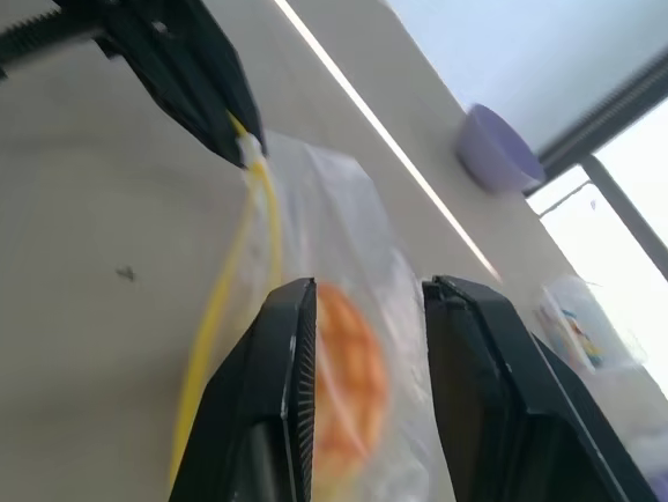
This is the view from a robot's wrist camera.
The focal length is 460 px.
Input: Am I right that the spot at x=507, y=177 is closer to the camera than the snack located at x=354, y=371, or not?
Output: No.
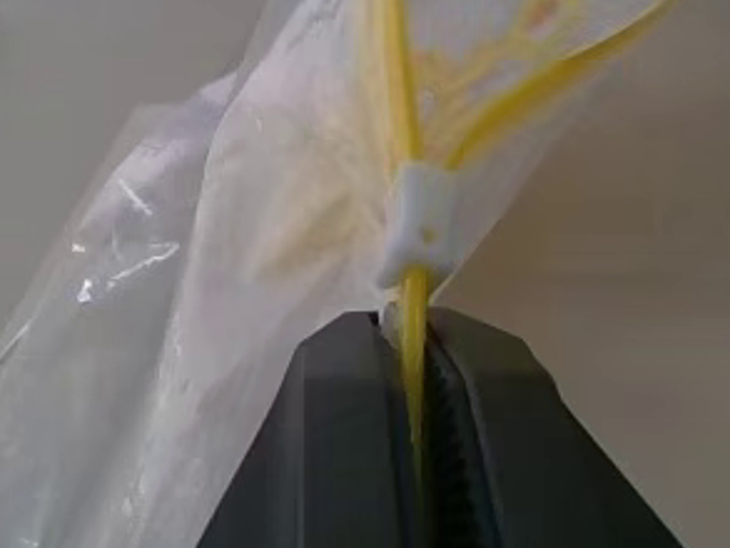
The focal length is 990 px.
Input: Am I right that the spot at x=407, y=302 is closer to the camera than the spot at x=3, y=529, or not?
Output: Yes.
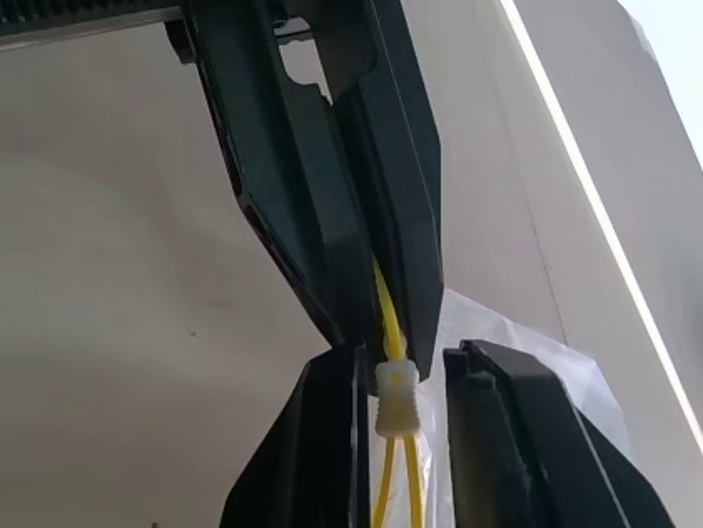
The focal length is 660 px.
Input: Am I right that the small white zip slider located at x=396, y=406 is closer to the camera than the spot at x=695, y=451, or not?
Output: Yes.
